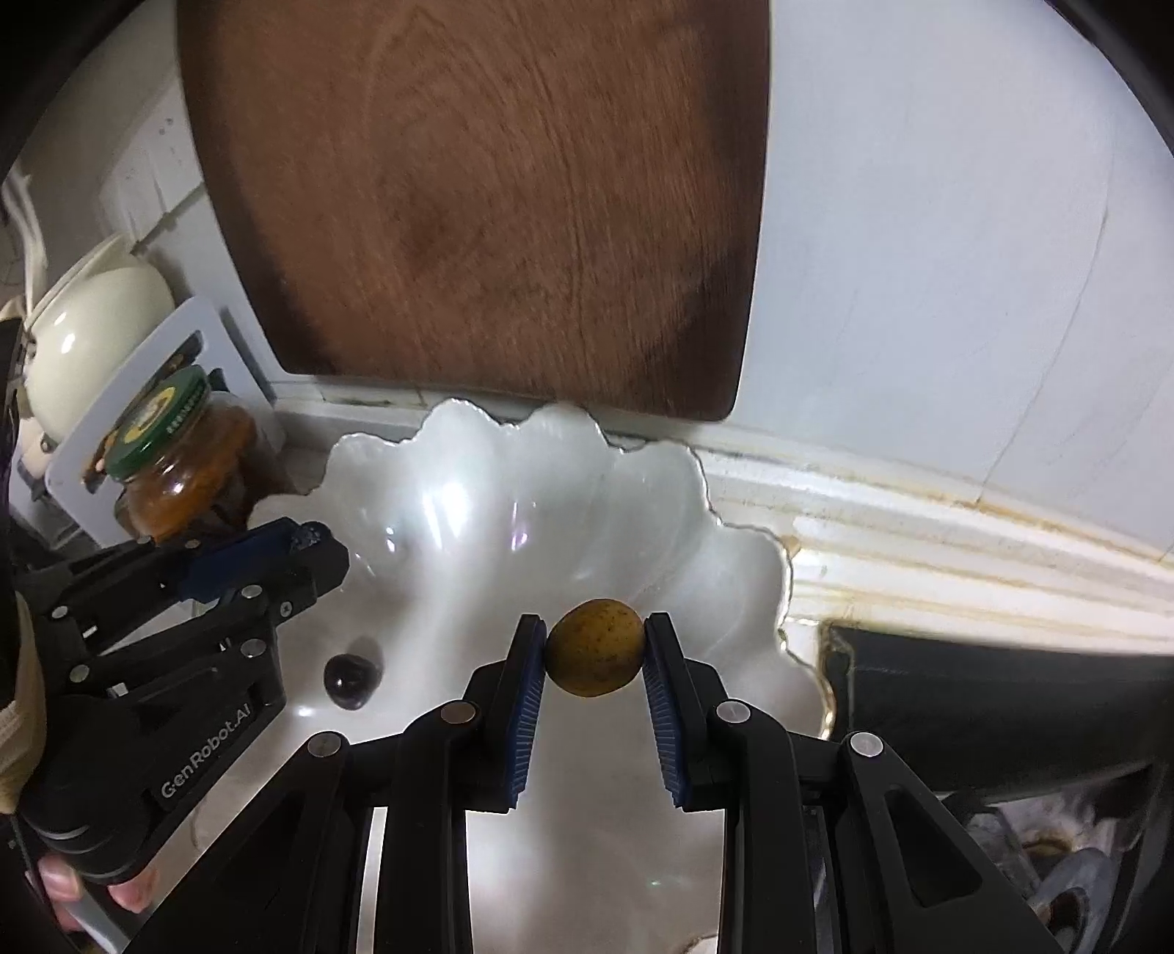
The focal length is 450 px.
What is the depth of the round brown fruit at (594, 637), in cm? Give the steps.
True size: about 2.4 cm
Opposite edges: (594, 599), (594, 696)
Apparent size = 696 - 599 = 97 px
Distance from the camera = focal length * true size / apparent size = 450 * 2.4 / 97 = 11.1 cm
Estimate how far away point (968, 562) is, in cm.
20.3
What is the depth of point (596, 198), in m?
0.11
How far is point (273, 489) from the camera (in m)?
0.22
